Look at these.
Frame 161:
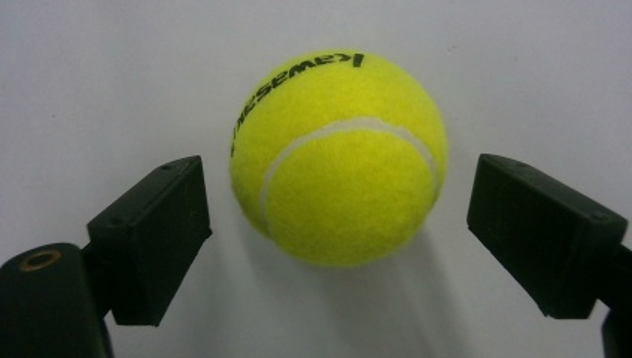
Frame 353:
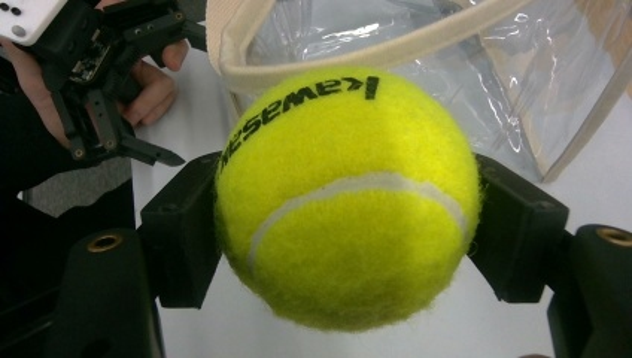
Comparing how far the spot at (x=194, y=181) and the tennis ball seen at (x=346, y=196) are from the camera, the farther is the spot at (x=194, y=181).
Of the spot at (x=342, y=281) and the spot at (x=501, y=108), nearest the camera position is the spot at (x=342, y=281).
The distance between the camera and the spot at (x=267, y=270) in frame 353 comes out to 0.073 m.
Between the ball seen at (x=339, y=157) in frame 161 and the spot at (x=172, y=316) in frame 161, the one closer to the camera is the ball seen at (x=339, y=157) in frame 161.
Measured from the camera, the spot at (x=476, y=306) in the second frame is 0.271 m away.
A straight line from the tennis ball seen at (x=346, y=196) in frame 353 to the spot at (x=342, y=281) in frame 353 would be 0.018 m long.
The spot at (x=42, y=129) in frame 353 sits 0.292 m from the camera.
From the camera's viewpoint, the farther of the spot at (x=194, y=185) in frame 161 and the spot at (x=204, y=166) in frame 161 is the spot at (x=204, y=166) in frame 161.
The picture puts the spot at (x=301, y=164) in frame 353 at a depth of 0.067 m.
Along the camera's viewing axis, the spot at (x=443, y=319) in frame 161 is 0.124 m out.
